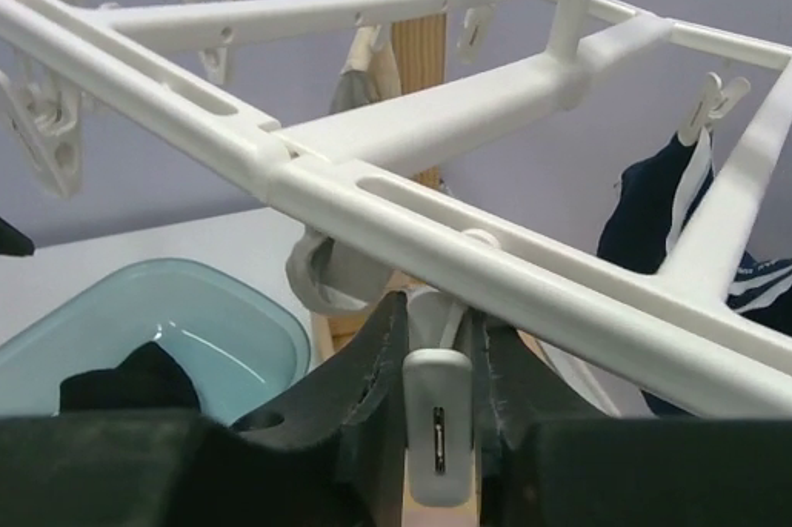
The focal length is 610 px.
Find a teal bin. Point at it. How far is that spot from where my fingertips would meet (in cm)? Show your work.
Where the fingertips would meet: at (444, 302), depth ≈ 14.9 cm
Teal bin: at (242, 349), depth ≈ 67.5 cm
Ahead = object depth − fingertip depth = 67.5 − 14.9 = 52.6 cm
Right of the fingertips ≈ -24.4 cm
Down from the fingertips ≈ 12.1 cm
Distance = √(ahead² + right² + down²) = √(52.6² + (-24.4)² + 12.1²) = 59.2 cm
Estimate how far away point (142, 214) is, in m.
0.84
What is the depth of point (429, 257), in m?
0.13
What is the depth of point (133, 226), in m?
0.85
